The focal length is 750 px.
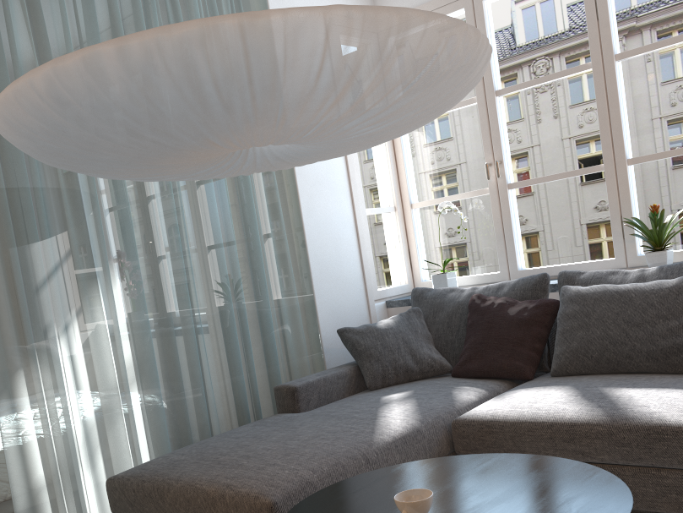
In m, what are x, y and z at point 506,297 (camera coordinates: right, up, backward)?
(0.81, -0.20, -3.68)

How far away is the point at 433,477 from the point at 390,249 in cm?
3924

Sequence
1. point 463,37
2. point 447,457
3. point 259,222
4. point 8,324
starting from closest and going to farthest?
point 463,37 → point 447,457 → point 8,324 → point 259,222

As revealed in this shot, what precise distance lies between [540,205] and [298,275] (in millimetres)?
61329

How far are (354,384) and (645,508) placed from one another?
1624 mm

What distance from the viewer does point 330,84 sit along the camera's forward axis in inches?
70.9

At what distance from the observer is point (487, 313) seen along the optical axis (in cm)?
366

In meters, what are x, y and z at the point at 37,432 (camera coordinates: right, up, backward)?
(-1.19, -0.69, -2.87)

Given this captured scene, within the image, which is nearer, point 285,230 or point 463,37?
point 463,37

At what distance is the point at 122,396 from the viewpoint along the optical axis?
10.4ft

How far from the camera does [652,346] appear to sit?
3.04 meters

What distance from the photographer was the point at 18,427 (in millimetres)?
2819

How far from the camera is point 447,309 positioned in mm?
3930

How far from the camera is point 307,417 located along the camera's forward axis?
10.6 feet

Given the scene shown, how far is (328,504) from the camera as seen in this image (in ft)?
6.27

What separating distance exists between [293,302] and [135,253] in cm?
100

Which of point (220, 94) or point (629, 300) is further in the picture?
point (629, 300)

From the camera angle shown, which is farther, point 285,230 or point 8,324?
point 285,230

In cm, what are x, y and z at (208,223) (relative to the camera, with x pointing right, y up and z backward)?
(-65, 16, -365)

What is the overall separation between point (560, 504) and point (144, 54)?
135 centimetres

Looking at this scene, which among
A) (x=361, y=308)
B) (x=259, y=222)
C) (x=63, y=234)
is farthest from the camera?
(x=361, y=308)

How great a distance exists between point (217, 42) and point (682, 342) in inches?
88.6

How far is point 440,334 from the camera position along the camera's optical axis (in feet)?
12.8
